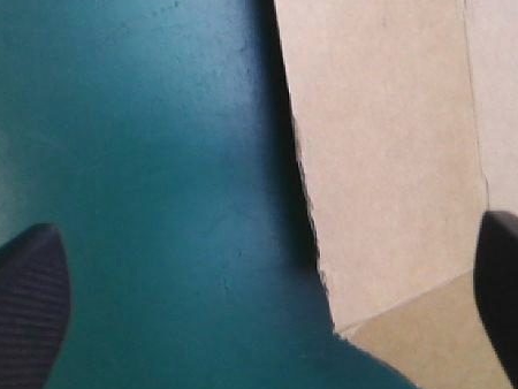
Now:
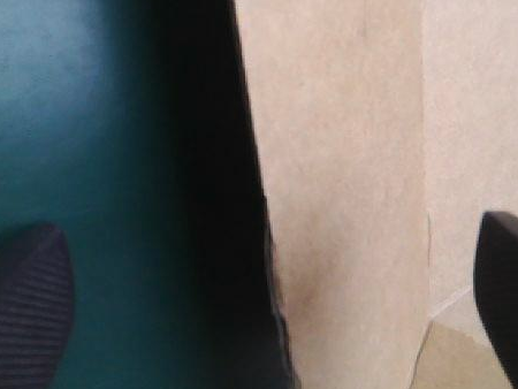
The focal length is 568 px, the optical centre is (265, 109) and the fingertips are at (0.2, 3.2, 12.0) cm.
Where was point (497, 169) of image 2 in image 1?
out of view
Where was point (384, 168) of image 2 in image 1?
[408, 114]
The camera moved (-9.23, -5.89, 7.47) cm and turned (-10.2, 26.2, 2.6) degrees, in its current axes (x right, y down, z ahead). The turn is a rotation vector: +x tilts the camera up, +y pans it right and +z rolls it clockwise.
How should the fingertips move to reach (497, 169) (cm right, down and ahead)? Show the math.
In image 1: out of view, so can't triangulate
Estimated depth ≈ 23.3 cm
Right of the camera = (x − centre x) × depth / focal length = (497 − 265) × 23.3 / 568 = 9.5 cm
Down from the camera = (y − centre y) × depth / focal length = (169 − 109) × 23.3 / 568 = 2.5 cm
Offset = (right, down, depth) − fingertips = (9.5, 2.5, 23.3) − (0.2, 3.2, 12.0) = (9.3, -0.7, 11.3) cm
Is that point where the fingertips would close? no
